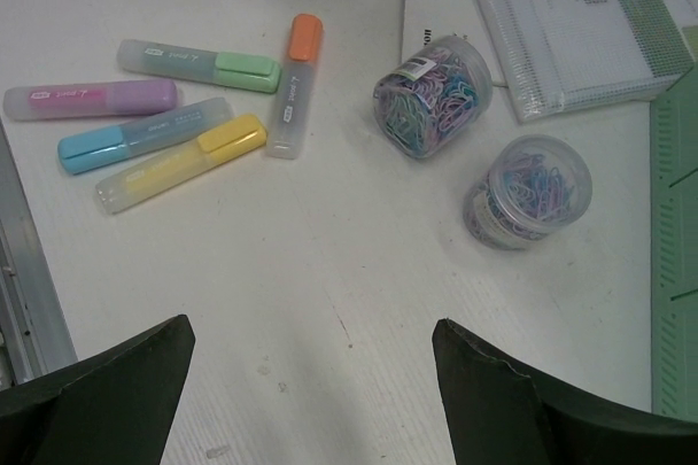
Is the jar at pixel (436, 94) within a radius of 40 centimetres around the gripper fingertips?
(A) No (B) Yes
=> B
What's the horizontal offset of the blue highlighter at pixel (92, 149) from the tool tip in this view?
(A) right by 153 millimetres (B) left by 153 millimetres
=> B
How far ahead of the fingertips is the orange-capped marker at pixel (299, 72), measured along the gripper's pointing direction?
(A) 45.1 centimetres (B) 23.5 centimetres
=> B
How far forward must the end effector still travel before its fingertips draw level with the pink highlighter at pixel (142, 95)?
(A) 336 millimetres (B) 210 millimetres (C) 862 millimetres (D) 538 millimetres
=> B
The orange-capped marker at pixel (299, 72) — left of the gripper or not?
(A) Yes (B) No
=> A
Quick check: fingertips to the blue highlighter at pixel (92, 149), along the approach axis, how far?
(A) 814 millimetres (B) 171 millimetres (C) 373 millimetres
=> B
